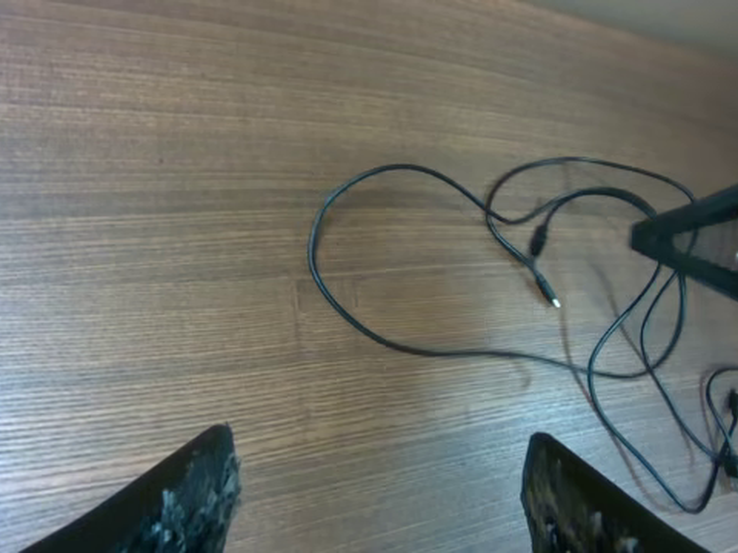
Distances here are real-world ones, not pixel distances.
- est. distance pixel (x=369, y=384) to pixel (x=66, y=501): 6.3 in
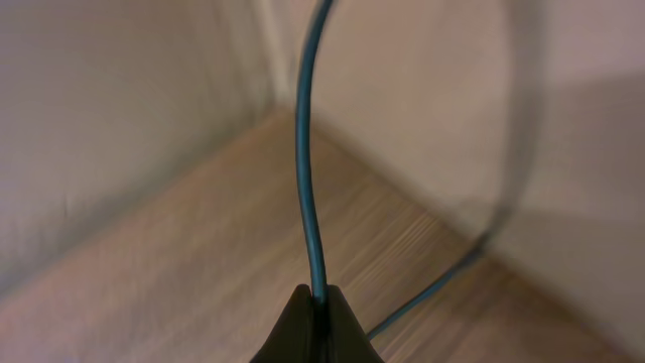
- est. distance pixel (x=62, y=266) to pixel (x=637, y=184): 15.0 in
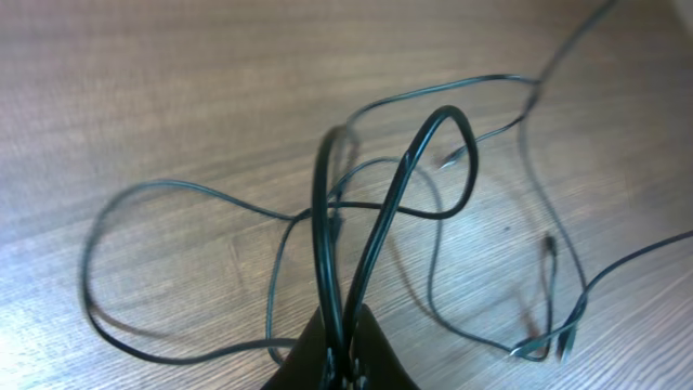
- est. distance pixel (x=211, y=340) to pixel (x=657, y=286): 20.4 in
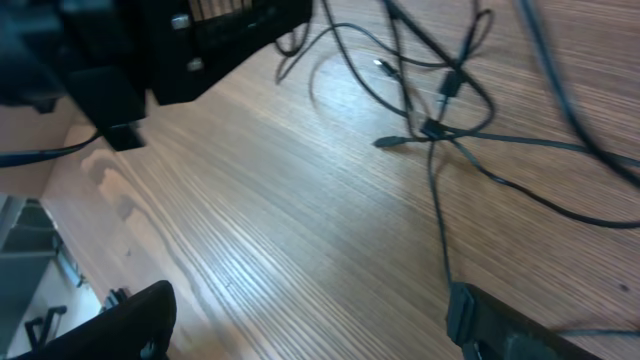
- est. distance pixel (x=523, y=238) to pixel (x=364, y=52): 9.7 in
